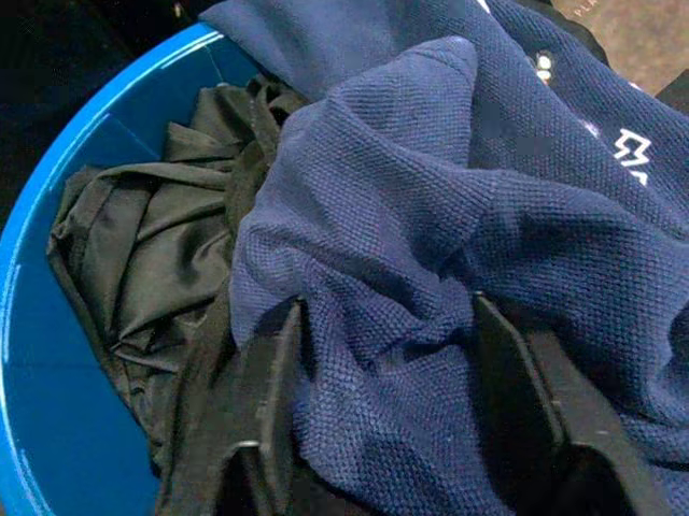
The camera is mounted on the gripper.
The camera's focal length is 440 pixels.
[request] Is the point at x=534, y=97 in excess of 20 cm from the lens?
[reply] No
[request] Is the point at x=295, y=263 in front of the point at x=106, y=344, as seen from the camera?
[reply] Yes
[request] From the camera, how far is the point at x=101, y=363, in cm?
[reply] 22.5
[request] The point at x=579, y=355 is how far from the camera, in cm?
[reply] 9.3
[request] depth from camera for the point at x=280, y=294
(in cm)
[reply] 10.9
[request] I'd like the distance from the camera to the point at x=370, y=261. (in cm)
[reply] 10.1
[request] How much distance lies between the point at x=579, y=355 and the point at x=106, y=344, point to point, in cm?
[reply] 21.5
